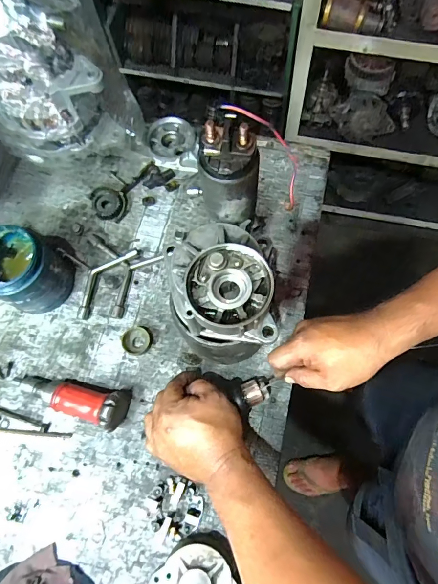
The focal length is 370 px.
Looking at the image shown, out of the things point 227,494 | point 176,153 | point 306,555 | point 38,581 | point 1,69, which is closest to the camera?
point 306,555

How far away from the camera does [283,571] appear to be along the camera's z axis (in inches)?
11.04

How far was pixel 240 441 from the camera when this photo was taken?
15.60 inches

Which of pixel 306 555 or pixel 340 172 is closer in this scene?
pixel 306 555

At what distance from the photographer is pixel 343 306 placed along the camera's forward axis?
1753 mm

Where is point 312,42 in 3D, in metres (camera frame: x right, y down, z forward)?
(0.232, -0.594, 0.902)

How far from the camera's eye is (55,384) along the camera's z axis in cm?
49.3

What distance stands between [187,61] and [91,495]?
1.42 meters

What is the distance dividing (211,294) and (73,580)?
0.39 metres

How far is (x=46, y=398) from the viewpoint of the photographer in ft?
1.58

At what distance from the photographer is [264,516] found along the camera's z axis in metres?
0.32

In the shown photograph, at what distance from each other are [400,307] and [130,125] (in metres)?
0.50

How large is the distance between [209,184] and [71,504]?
426 mm

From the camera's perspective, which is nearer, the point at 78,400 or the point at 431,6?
the point at 78,400

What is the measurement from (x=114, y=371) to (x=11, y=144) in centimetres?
36.8

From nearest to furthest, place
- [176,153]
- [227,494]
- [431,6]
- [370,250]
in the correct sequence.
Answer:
[227,494] → [176,153] → [431,6] → [370,250]

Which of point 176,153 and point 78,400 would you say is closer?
point 78,400

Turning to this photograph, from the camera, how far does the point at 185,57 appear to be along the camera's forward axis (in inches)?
53.88

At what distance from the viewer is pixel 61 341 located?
0.54 m

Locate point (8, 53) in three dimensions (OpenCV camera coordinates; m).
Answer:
(-0.240, -0.272, 0.456)

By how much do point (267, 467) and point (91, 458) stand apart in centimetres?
23.0

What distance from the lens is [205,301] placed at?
337mm

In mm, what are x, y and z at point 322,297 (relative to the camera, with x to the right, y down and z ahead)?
(520, 41, 1767)
